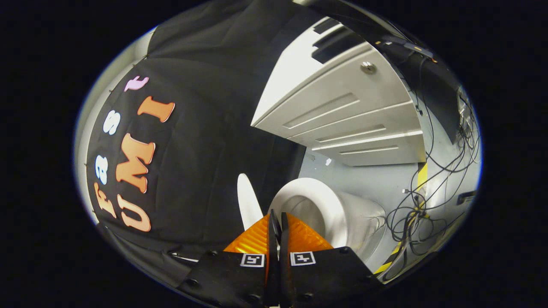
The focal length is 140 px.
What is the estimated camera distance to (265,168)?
1.077 metres

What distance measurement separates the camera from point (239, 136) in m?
0.951

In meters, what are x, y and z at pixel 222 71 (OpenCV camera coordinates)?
(-0.432, -0.794, 0.831)

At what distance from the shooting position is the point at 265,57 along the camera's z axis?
923 millimetres

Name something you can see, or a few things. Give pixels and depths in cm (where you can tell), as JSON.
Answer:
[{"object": "black cloth wall", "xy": [205, 140], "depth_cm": 83.2}, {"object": "white cabinet", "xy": [343, 103]}]

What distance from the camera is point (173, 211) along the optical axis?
72.3 cm

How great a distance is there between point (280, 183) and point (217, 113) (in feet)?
2.646

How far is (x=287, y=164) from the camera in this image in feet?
3.872

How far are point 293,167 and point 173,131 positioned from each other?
3.278 ft

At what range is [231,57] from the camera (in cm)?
81.9

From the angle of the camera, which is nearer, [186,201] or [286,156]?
[186,201]

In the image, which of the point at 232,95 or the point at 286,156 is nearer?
the point at 232,95

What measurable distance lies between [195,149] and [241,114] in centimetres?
42.9

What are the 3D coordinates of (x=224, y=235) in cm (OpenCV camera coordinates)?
(-44.5, 73.9, 95.8)

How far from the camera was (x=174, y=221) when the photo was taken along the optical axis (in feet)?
2.381

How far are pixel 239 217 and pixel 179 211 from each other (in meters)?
0.479

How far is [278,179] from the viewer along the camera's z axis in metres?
1.149

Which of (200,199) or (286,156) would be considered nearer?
(200,199)
